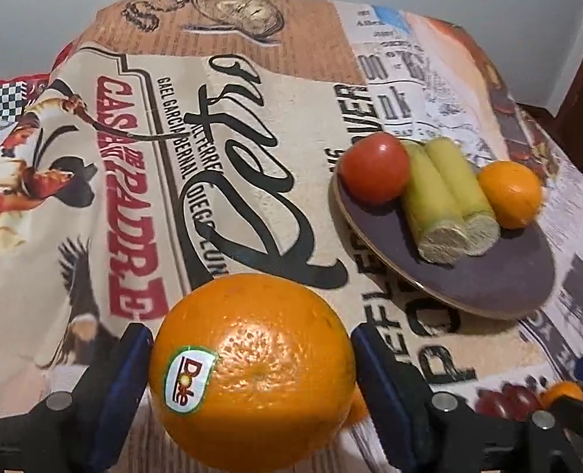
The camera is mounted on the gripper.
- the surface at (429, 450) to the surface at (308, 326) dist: 5 cm.
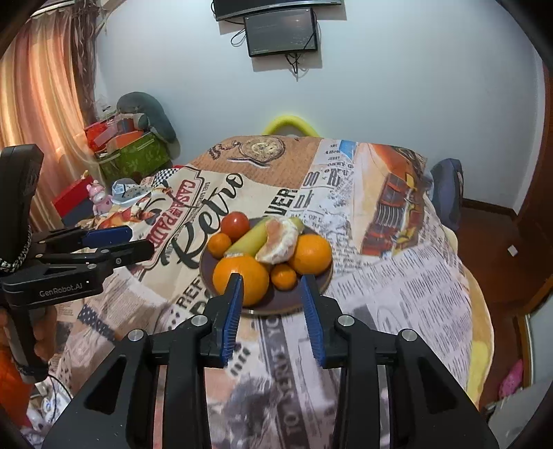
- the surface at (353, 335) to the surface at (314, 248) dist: 20 cm.
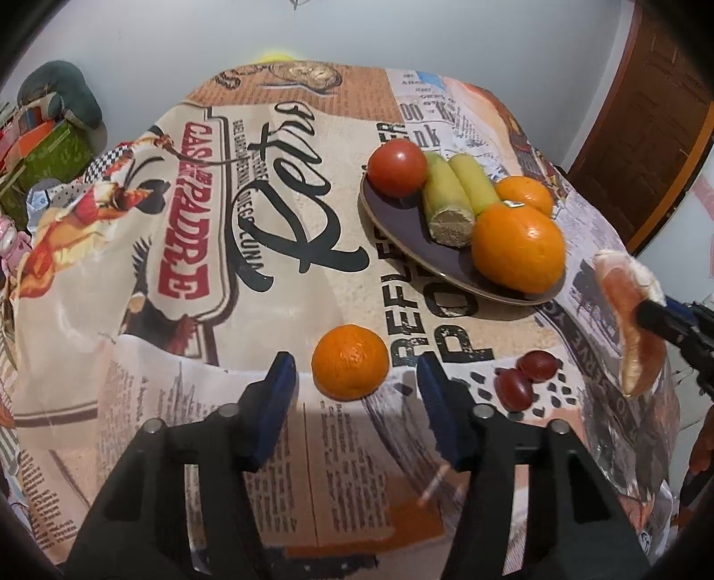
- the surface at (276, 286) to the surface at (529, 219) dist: 16 cm.
